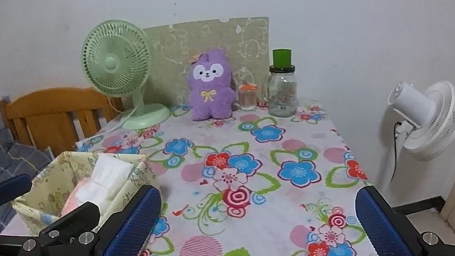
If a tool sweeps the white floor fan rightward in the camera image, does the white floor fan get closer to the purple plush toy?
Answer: no
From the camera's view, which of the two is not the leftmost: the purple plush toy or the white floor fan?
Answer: the white floor fan
